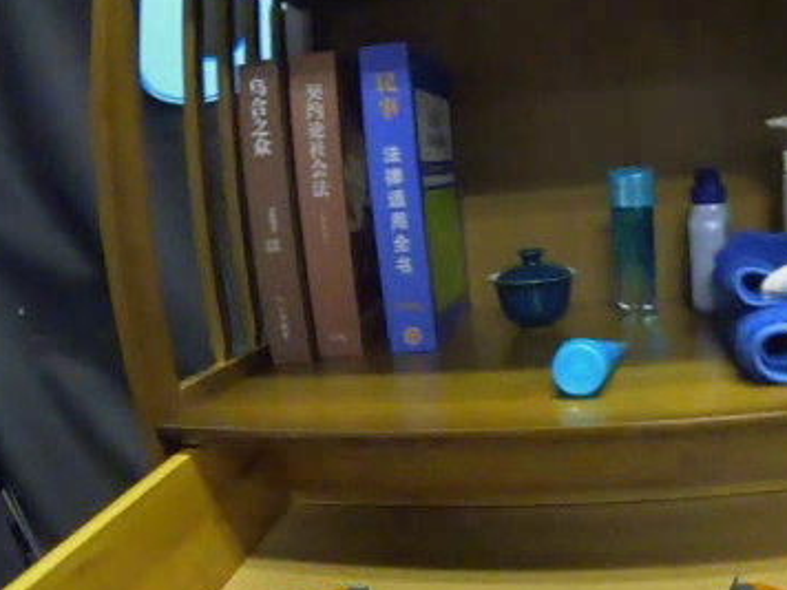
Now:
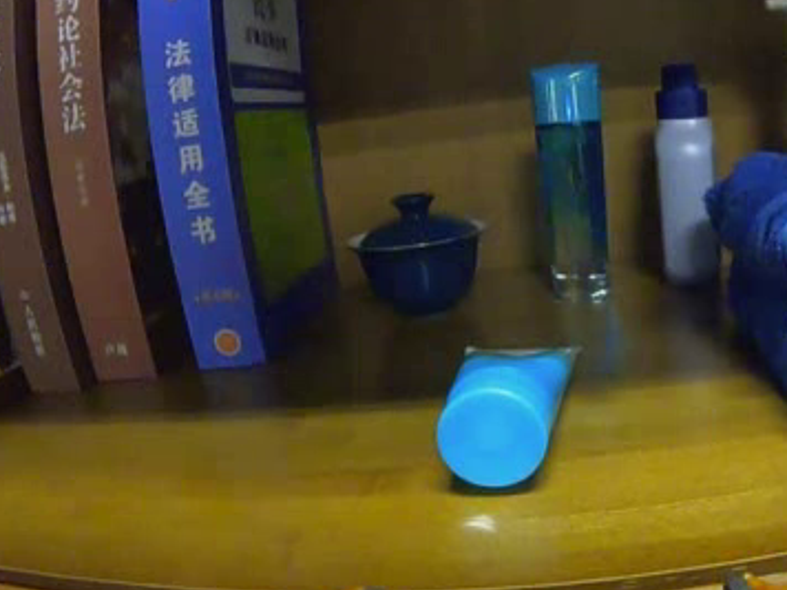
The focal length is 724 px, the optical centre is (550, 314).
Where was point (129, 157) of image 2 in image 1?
[355, 216]
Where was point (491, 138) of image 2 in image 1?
[583, 211]
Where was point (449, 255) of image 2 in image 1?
[553, 289]
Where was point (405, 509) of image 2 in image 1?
[535, 404]
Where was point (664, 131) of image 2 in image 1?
[695, 213]
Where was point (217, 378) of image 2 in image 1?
[403, 356]
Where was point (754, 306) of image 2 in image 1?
[731, 318]
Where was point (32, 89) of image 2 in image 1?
[292, 167]
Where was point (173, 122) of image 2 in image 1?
[388, 198]
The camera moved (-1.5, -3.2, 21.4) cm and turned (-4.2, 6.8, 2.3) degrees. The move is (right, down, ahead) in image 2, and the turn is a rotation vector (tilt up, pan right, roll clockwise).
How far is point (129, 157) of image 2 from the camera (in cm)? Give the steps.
Same point in image 1: (355, 216)
Lens distortion: too large to triangulate
Depth ≈ 30.3 cm
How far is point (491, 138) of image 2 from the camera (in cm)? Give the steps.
Same point in image 1: (583, 211)
Lens distortion: too large to triangulate
Depth ≈ 47.1 cm
